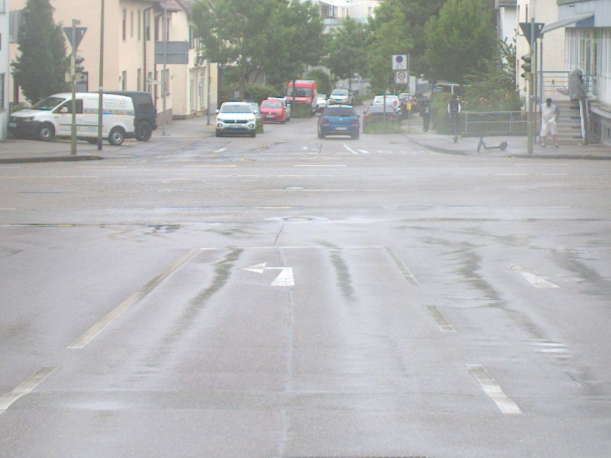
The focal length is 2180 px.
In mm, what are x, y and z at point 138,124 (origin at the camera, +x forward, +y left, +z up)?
(79372, 6067, 3775)

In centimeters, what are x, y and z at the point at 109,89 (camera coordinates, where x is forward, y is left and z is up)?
(7874, 706, 500)

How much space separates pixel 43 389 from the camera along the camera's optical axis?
532 inches

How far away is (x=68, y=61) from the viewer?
80.0 metres

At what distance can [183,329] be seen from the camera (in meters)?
17.8

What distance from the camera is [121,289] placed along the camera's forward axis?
76.0ft

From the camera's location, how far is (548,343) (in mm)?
17172

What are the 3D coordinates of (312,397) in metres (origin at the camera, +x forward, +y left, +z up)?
(13.30, -0.04, -1.02)

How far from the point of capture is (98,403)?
12.8 m

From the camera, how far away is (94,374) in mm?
14536

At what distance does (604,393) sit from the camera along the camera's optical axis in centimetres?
1378

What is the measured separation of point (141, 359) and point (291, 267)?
1094 cm

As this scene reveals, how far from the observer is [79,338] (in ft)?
57.6
